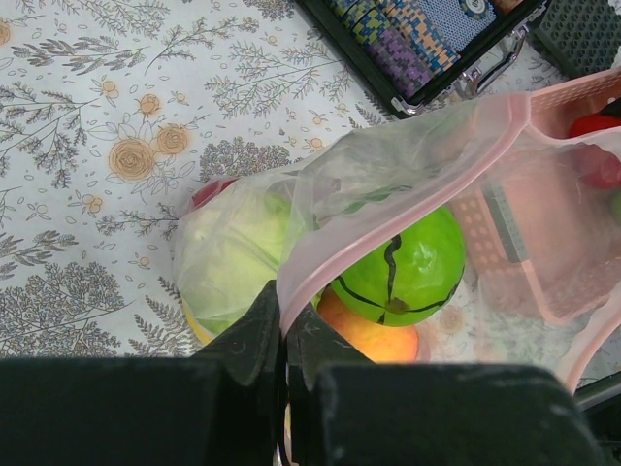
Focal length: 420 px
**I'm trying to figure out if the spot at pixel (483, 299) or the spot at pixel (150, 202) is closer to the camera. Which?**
the spot at pixel (150, 202)

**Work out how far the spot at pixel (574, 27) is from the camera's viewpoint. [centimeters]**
54.1 cm

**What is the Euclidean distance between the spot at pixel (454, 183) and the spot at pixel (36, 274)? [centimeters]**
34.2 cm

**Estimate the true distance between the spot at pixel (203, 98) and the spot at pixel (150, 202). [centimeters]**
11.4 cm

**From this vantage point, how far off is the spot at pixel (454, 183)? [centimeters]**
12.2 cm

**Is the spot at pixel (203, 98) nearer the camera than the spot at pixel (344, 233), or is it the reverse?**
the spot at pixel (344, 233)

